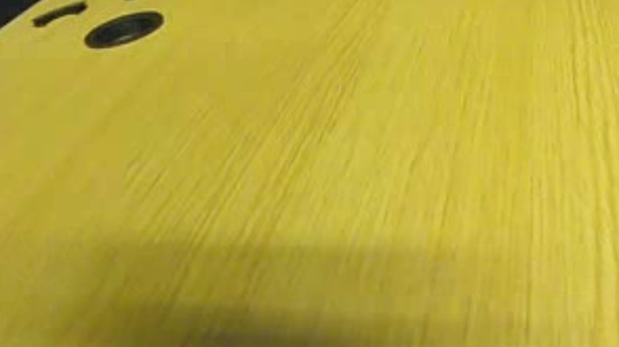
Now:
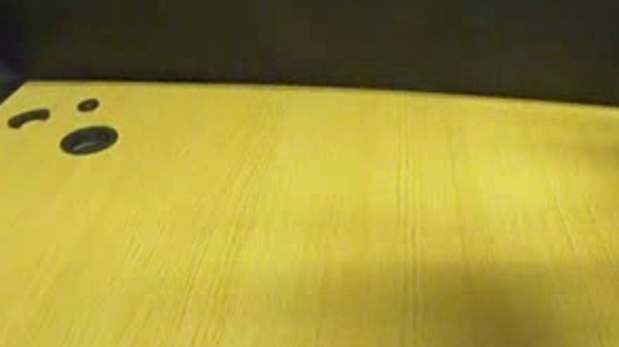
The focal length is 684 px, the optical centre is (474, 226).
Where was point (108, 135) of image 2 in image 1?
[150, 22]
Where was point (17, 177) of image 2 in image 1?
[17, 87]
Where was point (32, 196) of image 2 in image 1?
[25, 109]
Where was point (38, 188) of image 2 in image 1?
[37, 97]
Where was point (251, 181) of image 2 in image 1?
[340, 70]
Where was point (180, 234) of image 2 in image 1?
[209, 151]
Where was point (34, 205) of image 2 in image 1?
[23, 120]
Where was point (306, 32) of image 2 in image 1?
out of view
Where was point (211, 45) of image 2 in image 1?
out of view
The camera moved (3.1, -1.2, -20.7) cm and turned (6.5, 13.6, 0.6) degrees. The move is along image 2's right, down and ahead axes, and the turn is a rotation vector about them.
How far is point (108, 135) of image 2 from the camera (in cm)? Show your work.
In image 1: (150, 22)
Lens distortion: too large to triangulate
Depth by eye ≈ 55.8 cm
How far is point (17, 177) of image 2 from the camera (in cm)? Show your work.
In image 1: (17, 87)
Lens distortion: too large to triangulate
Depth by eye ≈ 48.4 cm
